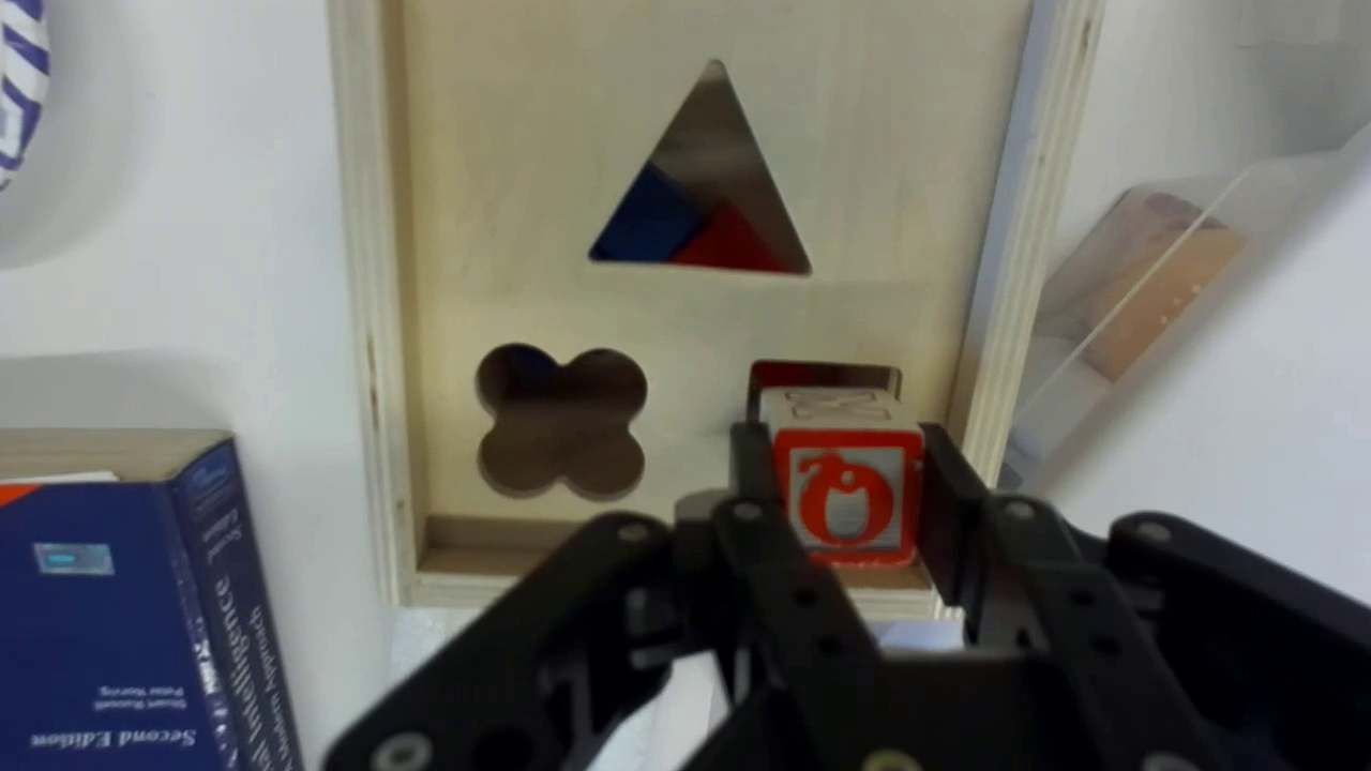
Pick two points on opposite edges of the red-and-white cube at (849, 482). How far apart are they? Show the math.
Physical size ≈ 4.0 cm
Opposite edges: (837, 386), (860, 566)
Size in the image = sqrt((860 - 837)^2 + (566 - 386)^2) = 181 px
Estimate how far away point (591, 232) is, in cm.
16.6
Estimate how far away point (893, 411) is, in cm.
16.6
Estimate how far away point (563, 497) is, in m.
0.192
